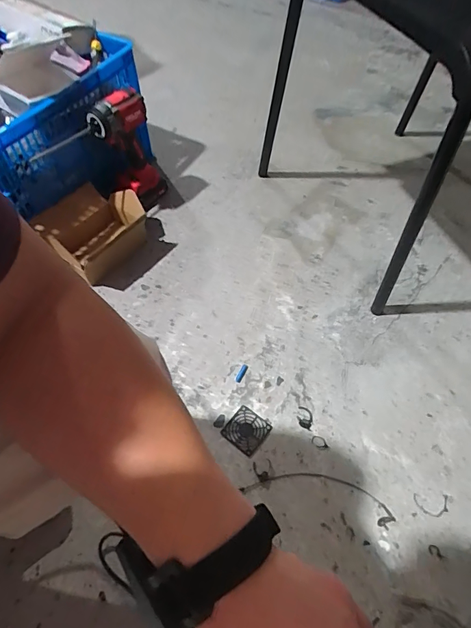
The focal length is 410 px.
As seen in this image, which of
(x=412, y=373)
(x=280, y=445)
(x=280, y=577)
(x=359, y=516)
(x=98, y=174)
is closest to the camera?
(x=280, y=577)

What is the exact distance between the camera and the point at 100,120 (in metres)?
0.75

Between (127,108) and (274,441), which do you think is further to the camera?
(127,108)

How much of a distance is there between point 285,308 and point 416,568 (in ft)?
1.46

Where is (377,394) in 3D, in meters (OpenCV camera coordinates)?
(0.237, 0.134, 0.692)

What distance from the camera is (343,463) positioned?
0.62 m

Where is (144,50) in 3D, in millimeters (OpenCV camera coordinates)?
(-314, -911, 1434)

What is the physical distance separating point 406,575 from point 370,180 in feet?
2.69

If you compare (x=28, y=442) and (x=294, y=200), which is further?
(x=294, y=200)

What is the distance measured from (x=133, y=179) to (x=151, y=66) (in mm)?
749

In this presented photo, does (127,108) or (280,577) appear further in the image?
(127,108)

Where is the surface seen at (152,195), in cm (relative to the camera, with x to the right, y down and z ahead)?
(-18.5, -26.3, 92.2)

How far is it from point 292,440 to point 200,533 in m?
0.44

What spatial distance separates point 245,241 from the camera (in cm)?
87.7

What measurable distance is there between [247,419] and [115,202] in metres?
0.53

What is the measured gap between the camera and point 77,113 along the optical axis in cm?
75.7

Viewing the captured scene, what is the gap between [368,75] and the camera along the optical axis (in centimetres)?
127.6

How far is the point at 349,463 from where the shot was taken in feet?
2.04

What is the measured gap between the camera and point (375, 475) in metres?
0.61

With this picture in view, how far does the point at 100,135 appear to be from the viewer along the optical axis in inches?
30.61

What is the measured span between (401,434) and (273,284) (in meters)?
0.35

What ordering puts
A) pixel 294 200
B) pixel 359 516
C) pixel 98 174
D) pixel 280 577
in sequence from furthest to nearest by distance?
pixel 294 200
pixel 98 174
pixel 359 516
pixel 280 577

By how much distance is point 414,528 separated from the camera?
57.7cm
